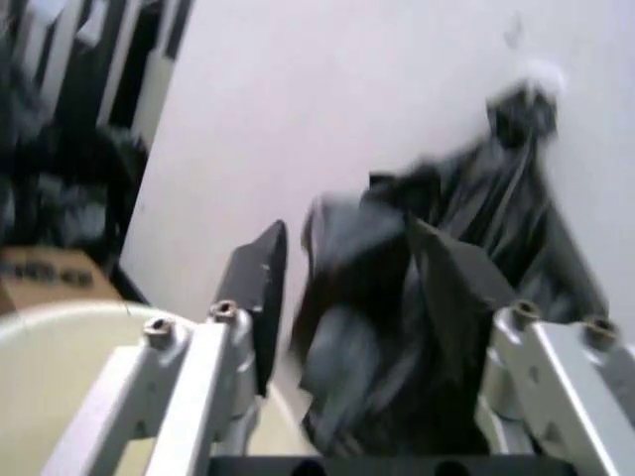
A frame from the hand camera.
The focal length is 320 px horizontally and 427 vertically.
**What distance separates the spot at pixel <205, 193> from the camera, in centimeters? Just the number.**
71.2

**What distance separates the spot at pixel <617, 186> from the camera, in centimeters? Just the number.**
36.7

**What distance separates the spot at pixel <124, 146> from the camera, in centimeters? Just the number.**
94.5

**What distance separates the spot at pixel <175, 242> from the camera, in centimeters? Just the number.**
75.0

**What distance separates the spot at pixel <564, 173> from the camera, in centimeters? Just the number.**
39.3

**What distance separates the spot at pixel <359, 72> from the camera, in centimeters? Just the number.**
54.9

